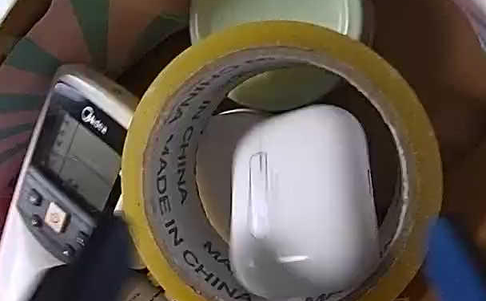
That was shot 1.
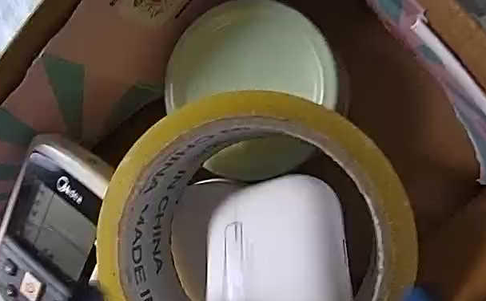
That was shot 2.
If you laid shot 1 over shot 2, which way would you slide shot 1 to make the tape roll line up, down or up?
Down.

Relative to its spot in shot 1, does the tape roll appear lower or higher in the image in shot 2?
Lower.

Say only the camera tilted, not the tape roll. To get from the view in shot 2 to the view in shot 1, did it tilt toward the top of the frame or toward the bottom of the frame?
Toward the bottom of the frame.

